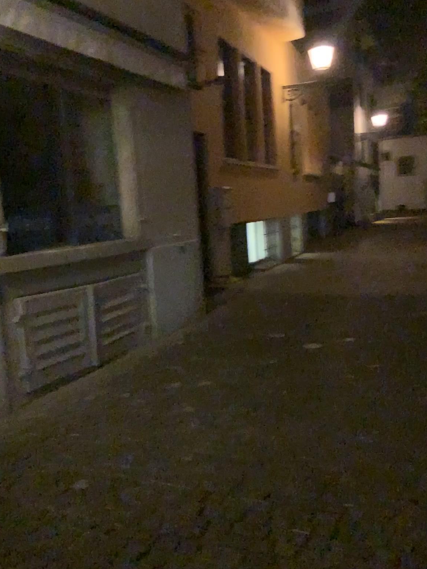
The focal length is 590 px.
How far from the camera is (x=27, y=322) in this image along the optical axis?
15.3 feet

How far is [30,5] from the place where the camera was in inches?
168

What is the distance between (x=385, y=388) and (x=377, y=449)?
1.06 meters

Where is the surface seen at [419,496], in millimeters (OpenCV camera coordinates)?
(1051, 1083, 3030)

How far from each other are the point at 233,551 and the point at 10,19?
370cm

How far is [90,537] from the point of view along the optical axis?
2.75m

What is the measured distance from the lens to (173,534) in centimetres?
275

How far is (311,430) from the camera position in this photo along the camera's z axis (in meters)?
3.89

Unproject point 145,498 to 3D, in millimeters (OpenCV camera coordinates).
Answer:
(-347, 1102, 3072)

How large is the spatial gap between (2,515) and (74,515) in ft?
1.16

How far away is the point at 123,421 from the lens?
409cm

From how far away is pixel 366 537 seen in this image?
269 centimetres

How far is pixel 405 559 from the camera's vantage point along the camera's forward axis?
8.27ft

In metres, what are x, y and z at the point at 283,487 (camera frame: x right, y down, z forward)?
(0.37, 1.08, 3.16)

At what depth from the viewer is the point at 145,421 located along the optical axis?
4083 mm
